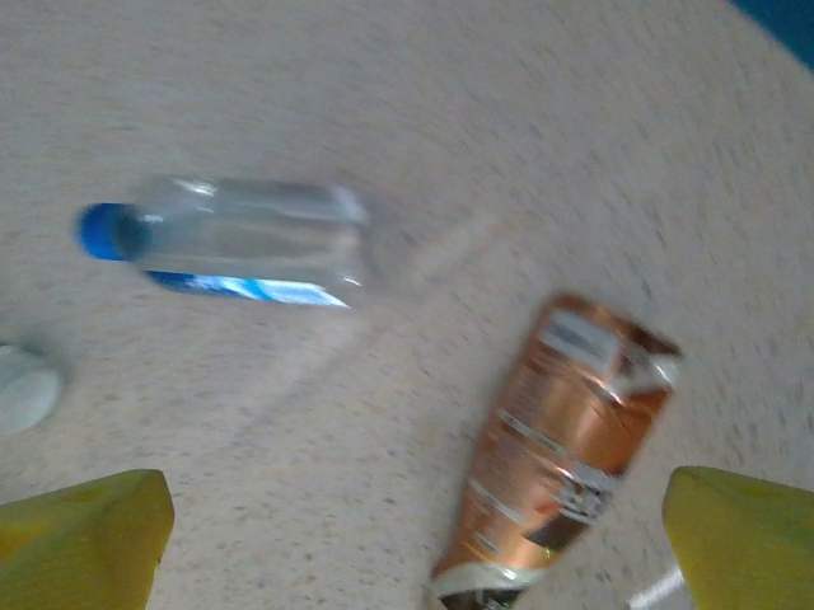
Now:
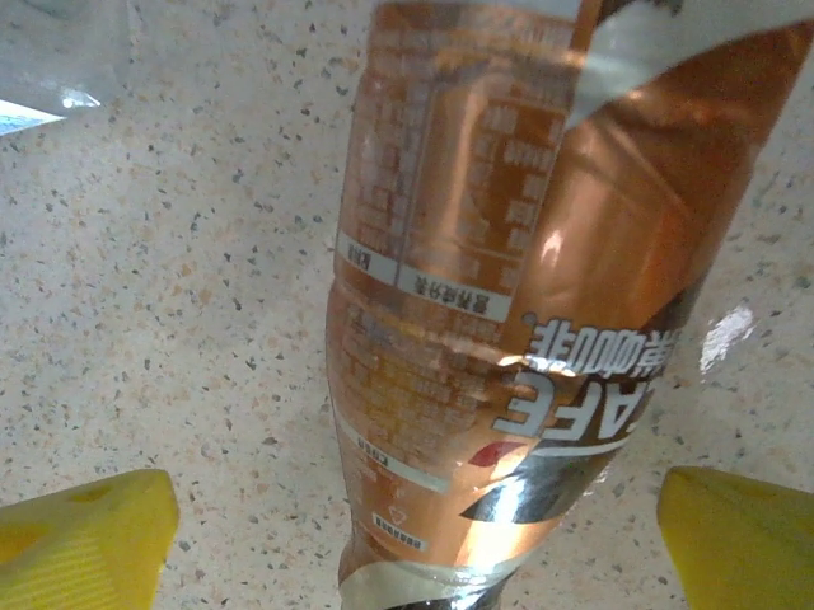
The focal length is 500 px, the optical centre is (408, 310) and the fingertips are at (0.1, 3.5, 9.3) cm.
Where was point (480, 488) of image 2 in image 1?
[534, 522]
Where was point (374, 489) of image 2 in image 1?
[482, 518]
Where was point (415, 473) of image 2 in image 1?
[508, 510]
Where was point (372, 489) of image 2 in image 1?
[481, 519]
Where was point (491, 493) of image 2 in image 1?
[538, 526]
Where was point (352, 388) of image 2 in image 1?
[490, 469]
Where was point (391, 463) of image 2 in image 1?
[498, 504]
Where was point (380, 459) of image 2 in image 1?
[493, 502]
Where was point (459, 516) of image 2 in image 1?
[521, 535]
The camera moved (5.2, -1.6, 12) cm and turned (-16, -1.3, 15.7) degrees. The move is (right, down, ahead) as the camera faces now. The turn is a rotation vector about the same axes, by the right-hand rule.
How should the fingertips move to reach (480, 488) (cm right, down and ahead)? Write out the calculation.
Match in image 1: (534, 522)
Lens distortion: small
Without the rotation = (534, 522) rotated by (16, 1.3, -15.7) degrees = (569, 334)
Shift in y = 334 - 488 = -154 px
Pixels from centre = 334 - 310 = 24 px
Depth = (focal length · move down - pixels from centre · move ahead) / shift = (500 · (-1.6) - 24 · 12) / (-154) = (-800 - 288) / (-154) = -1088 / (-154) = 7.1 cm
Right of the camera = (x - centre x) · depth / focal length = (480 - 408) · 7.1 / 500 = 1.0 cm
Down from the camera = (y - centre y) · depth / focal length = (488 - 310) · 7.1 / 500 = 2.5 cm
From the fingertips = (right, down, depth) - fingertips = (1.0, 2.5, 7.1) - (0.1, 3.5, 9.3) = (0.9, -1.0, -2.2) cm
Between the fingers? maybe
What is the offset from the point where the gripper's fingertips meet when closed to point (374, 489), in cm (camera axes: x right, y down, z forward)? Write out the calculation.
Match in image 1: (482, 518)
Lens distortion: small
Without the rotation = (482, 518) rotated by (16, 1.3, -15.7) degrees = (520, 343)
Shift in x = 520 - 374 = 146 px
Pixels from centre = 520 - 408 = 112 px
Depth = (focal length · move right - pixels from centre · move ahead) / shift = (500 · 5.2 - 112 · 12) / 146 = (2600 - 1344) / 146 = 1256 / 146 = 8.6 cm
Right of the camera = (x - centre x) · depth / focal length = (374 - 408) · 8.6 / 500 = -0.6 cm
Down from the camera = (y - centre y) · depth / focal length = (489 - 310) · 8.6 / 500 = 3.1 cm
From the fingertips = (right, down, depth) - fingertips = (-0.6, 3.1, 8.6) - (0.1, 3.5, 9.3) = (-0.7, -0.4, -0.7) cm
Between the fingers? yes
